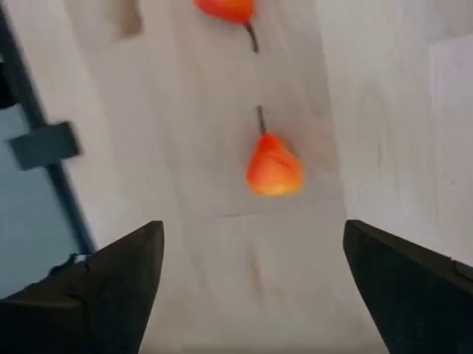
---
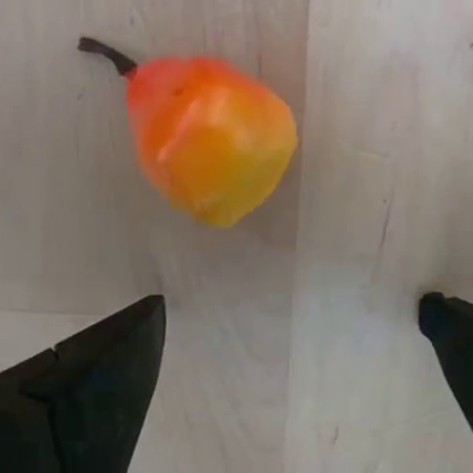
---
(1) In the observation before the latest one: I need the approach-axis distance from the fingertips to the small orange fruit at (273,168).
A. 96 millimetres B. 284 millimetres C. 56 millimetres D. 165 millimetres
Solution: C
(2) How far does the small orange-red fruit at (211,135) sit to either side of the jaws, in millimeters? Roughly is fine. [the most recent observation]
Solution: Left: 18 millimetres.
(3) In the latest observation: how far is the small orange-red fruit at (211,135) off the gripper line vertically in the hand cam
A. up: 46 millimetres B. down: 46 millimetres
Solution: A
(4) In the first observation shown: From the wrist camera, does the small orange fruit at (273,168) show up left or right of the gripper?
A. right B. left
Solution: A
